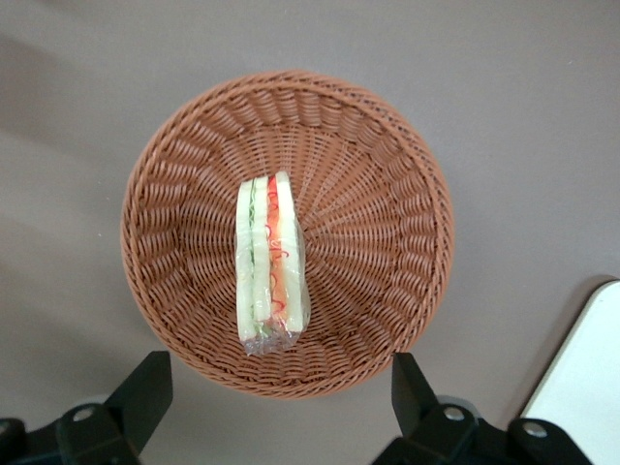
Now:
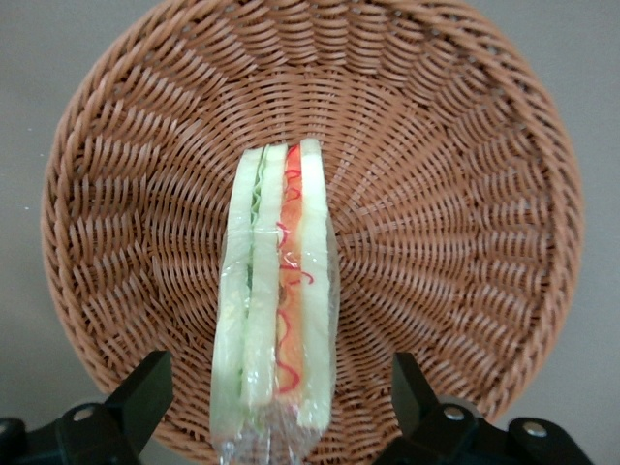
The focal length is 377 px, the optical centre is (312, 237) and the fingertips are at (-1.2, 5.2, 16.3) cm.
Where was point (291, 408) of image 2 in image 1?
[281, 321]
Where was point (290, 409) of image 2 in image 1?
[280, 321]
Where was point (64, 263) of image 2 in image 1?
[136, 263]
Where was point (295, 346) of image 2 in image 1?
[281, 290]
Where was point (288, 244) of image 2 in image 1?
[272, 236]
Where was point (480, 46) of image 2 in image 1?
[374, 109]
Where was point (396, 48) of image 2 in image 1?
[328, 112]
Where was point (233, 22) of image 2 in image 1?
[228, 108]
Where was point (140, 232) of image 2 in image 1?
[178, 242]
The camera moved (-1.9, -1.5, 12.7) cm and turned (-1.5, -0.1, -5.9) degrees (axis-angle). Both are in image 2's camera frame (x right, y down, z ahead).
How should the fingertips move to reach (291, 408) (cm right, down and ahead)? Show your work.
Match in image 1: (281, 321)
Lens distortion: small
With the camera's turn undone = (281, 321) rotated by (1.5, 0.1, 5.9) degrees = (274, 307)
Parallax in y = 307 - 408 = -101 px
Pixels from centre = 307 - 237 = 70 px
Depth = (focal length × move down - pixels from centre × move ahead) / parallax = (377 × (-1.5) - 70 × 12.7) / (-101) = (-565.5 - 889) / (-101) = -1454.5 / (-101) = 14.4 cm
Right of the camera = (x - centre x) × depth / focal length = (291 - 312) × 14.4 / 377 = -0.8 cm
Down from the camera = (y - centre y) × depth / focal length = (408 - 237) × 14.4 / 377 = 6.5 cm
From the fingertips = (right, down, depth) - fingertips = (-0.8, 6.5, 14.4) - (-1.2, 5.2, 16.3) = (0.4, 1.3, -1.9) cm
Would the fingertips close on that exact spot? maybe
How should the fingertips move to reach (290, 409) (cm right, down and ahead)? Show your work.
Match in image 1: (280, 321)
Lens distortion: small
With the camera's turn undone = (280, 321) rotated by (1.5, 0.1, 5.9) degrees = (273, 307)
Parallax in y = 307 - 409 = -102 px
Pixels from centre = 307 - 237 = 70 px
Depth = (focal length × move down - pixels from centre × move ahead) / parallax = (377 × (-1.5) - 70 × 12.7) / (-102) = (-565.5 - 889) / (-102) = -1454.5 / (-102) = 14.3 cm
Right of the camera = (x - centre x) × depth / focal length = (290 - 312) × 14.3 / 377 = -0.8 cm
Down from the camera = (y - centre y) × depth / focal length = (409 - 237) × 14.3 / 377 = 6.5 cm
From the fingertips = (right, down, depth) - fingertips = (-0.8, 6.5, 14.3) - (-1.2, 5.2, 16.3) = (0.4, 1.3, -2.0) cm
Would the fingertips close on that exact spot? yes
